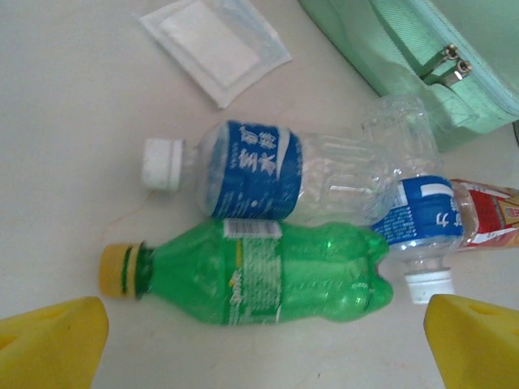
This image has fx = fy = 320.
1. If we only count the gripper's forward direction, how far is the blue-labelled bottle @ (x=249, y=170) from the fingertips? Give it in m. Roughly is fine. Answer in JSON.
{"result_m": 0.09}
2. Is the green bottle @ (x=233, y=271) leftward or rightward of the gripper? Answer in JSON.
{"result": "left"}
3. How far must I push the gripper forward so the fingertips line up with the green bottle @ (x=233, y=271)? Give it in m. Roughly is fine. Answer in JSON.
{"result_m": 0.06}
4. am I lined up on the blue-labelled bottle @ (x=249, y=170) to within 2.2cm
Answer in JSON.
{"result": true}
